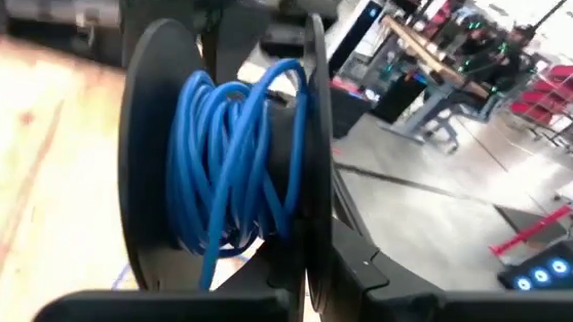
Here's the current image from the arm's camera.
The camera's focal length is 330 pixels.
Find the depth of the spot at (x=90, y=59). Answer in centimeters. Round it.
50 cm, roughly.

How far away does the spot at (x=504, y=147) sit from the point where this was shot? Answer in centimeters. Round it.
Looks like 501 cm.

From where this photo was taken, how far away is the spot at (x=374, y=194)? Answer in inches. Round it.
Estimated at 89 in.

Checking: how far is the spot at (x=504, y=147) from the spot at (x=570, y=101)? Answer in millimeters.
Estimated: 1104 mm.

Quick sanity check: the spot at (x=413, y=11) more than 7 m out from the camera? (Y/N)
N

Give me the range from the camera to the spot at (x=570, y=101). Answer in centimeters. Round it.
The spot at (x=570, y=101) sits about 492 cm away.

